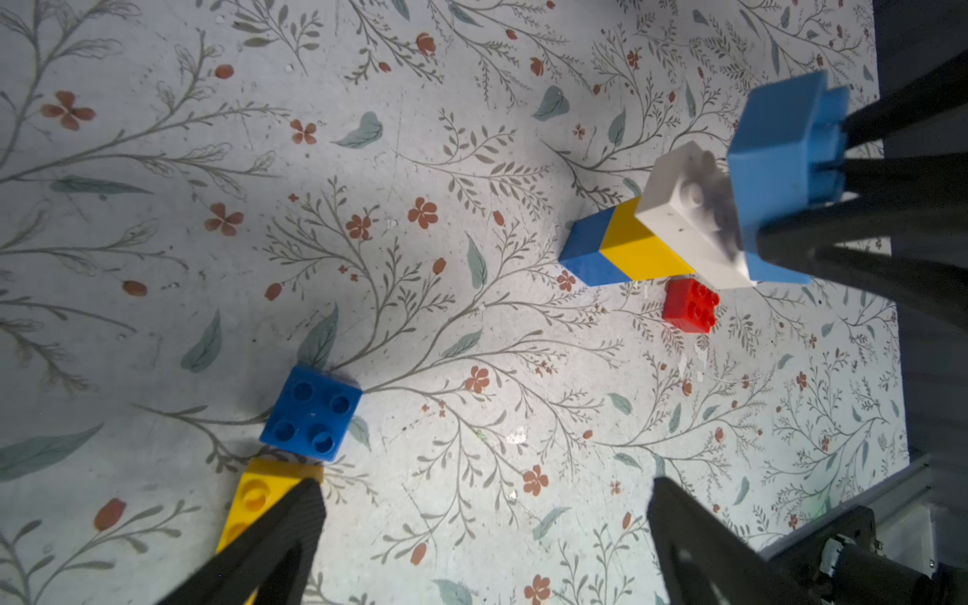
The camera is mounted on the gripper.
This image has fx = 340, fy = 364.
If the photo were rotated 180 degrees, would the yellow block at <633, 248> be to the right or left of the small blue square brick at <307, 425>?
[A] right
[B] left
B
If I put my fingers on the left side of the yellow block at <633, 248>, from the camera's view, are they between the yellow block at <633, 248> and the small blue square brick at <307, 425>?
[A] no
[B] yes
B
